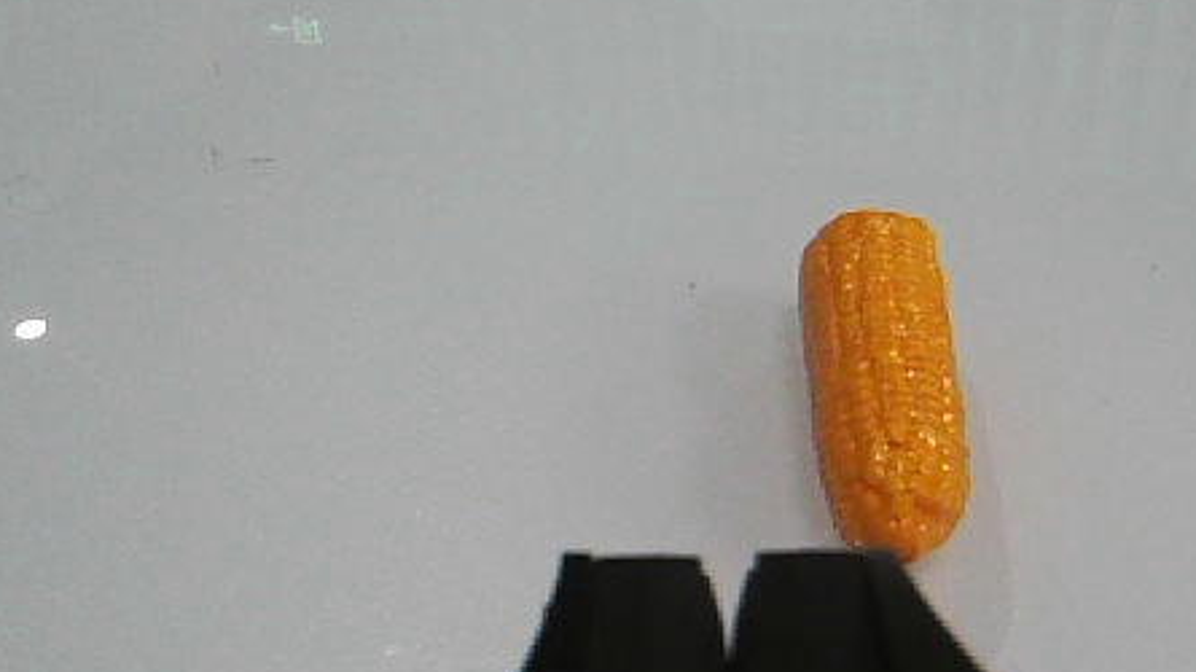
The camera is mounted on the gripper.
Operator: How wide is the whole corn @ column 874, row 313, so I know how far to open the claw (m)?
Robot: Close to 0.039 m.
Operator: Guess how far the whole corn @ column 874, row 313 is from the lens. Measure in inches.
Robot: 14.4 in from the camera.
